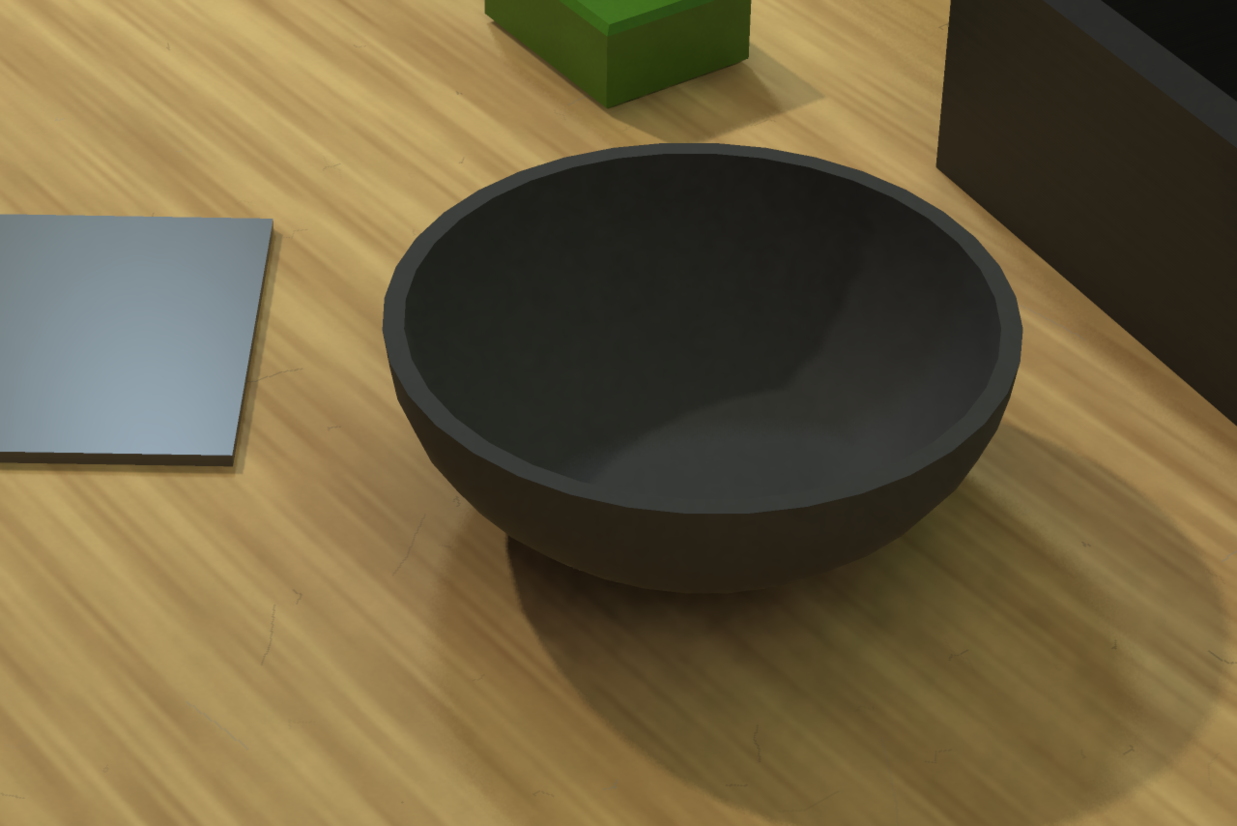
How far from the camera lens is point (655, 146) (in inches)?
18.53

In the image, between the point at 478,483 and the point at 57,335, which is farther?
the point at 57,335

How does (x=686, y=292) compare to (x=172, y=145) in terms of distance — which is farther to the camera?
(x=172, y=145)

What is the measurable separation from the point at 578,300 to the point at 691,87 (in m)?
0.085

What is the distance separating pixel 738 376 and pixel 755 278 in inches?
0.61

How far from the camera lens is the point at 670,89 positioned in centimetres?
54.3

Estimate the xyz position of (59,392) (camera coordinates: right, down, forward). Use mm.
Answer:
(-83, -3, 468)

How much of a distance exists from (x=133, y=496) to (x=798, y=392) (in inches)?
3.88

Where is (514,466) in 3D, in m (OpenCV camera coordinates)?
(-0.013, 0.007, 0.408)

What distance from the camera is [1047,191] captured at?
1.628ft

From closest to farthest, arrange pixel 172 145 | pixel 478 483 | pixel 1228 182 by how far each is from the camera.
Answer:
pixel 478 483 → pixel 1228 182 → pixel 172 145

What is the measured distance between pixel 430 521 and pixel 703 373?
0.050m

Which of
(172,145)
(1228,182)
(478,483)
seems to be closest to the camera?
(478,483)

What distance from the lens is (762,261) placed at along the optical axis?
0.473 meters

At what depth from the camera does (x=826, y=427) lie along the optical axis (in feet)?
1.511

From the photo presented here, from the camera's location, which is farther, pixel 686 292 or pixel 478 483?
pixel 686 292

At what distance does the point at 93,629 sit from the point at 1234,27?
0.733 ft

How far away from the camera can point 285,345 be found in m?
0.482

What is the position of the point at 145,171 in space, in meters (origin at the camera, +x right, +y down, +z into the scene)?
(-0.078, -0.040, 0.520)

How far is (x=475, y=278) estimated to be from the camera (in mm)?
460

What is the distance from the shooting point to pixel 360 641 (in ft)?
1.402

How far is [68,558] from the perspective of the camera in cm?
44.0

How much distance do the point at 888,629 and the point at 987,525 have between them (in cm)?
2.8
